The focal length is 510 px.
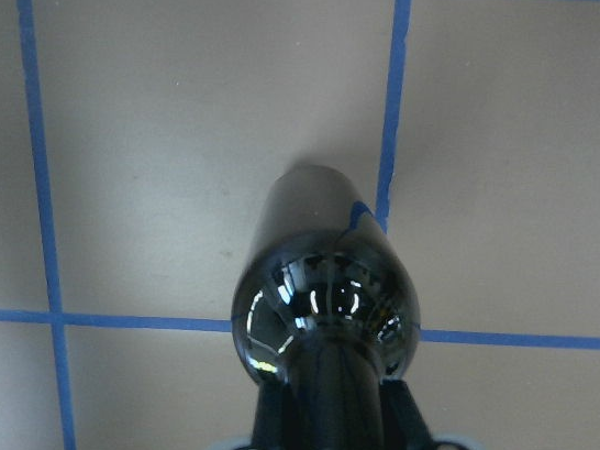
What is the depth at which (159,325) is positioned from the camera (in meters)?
0.389

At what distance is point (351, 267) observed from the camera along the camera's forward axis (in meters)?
0.181

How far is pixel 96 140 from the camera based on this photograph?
0.349 meters

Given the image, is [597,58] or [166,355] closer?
[597,58]

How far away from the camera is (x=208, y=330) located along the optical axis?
38.9 cm

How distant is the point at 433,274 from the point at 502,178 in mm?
82

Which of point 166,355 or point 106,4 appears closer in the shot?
point 106,4

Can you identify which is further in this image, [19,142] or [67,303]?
[67,303]

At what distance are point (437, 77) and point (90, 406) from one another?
367mm

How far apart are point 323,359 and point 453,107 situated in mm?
234

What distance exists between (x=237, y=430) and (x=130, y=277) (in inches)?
6.07

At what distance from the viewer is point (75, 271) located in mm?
379

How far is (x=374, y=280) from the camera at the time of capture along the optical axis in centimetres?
18.2

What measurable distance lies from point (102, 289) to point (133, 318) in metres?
0.032

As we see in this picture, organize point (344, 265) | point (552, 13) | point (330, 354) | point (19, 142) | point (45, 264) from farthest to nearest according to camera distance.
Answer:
point (45, 264)
point (19, 142)
point (552, 13)
point (344, 265)
point (330, 354)

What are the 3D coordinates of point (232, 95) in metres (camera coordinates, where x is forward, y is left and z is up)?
(0.336, 0.045, 0.086)

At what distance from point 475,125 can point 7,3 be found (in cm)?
31.5

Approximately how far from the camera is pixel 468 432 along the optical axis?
40.7 centimetres

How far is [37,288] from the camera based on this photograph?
38.5 centimetres

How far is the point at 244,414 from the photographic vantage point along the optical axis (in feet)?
1.348

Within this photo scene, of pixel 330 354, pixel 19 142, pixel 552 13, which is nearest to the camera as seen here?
pixel 330 354

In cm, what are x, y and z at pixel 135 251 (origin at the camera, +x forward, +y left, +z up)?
(37.2, 12.0, -1.9)

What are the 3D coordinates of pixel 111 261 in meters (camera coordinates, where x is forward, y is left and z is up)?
(0.375, 0.139, -0.027)
